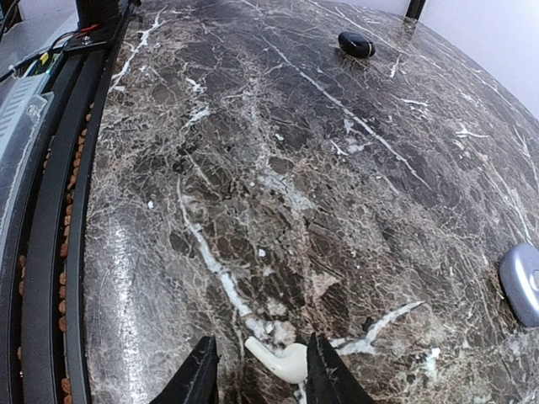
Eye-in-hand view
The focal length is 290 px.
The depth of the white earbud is 0.115 meters.
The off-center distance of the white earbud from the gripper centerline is 0.012 meters right.
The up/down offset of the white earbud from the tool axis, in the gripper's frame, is 0.030 meters down.
